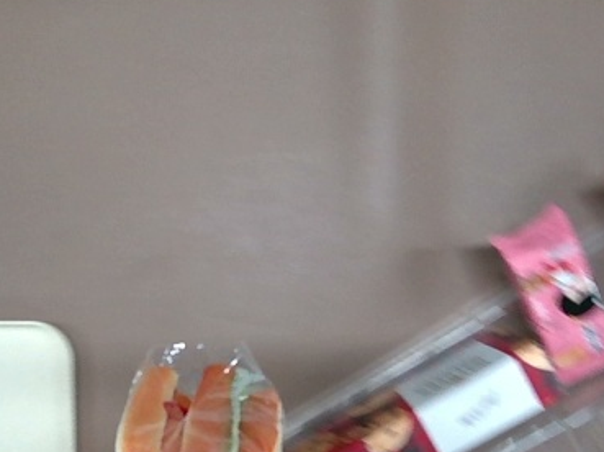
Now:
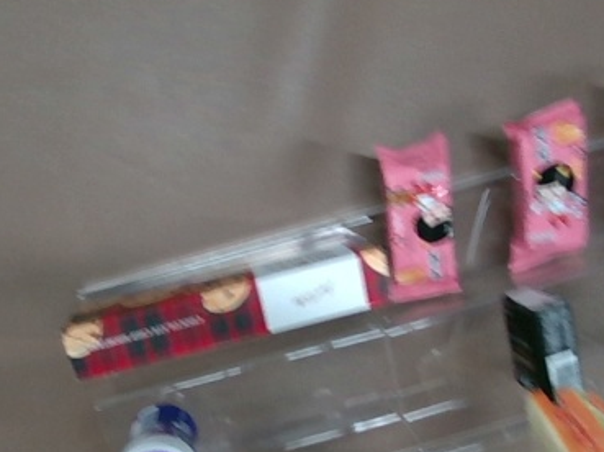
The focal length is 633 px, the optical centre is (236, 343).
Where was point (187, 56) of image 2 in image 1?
[275, 208]
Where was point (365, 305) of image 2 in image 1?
[537, 405]
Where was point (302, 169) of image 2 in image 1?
[416, 278]
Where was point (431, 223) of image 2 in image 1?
[576, 299]
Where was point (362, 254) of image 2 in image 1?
[518, 354]
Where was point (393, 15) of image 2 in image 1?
[464, 107]
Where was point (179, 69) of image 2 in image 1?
[271, 222]
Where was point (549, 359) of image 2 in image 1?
out of view
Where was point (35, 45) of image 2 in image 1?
[134, 241]
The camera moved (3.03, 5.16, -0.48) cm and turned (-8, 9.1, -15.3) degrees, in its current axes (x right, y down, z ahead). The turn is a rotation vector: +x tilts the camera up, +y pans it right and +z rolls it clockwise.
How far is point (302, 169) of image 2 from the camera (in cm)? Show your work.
In image 1: (416, 278)
Lens distortion: small
With the camera's turn undone = (416, 278) rotated by (8, -9.1, 15.3) degrees = (337, 228)
Parallax in y = 228 - 169 = 59 px
Pixels from centre = 228 - 343 = -115 px
Depth = (focal length * move down - pixels from centre * move ahead) / parallax = (633 * 5.16 - (-115) * (-0.48)) / 59 = (3266.28 - 55.2) / 59 = 3211.08 / 59 = 54.4 cm
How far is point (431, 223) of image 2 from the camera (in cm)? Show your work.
In image 1: (576, 299)
Lens distortion: small
With the camera's turn undone = (576, 299) rotated by (8, -9.1, 15.3) degrees = (470, 290)
Parallax in y = 290 - 223 = 67 px
Pixels from centre = 290 - 343 = -53 px
Depth = (focal length * move down - pixels from centre * move ahead) / parallax = (633 * 5.16 - (-53) * (-0.48)) / 67 = (3266.28 - 25.44) / 67 = 3240.84 / 67 = 48.4 cm
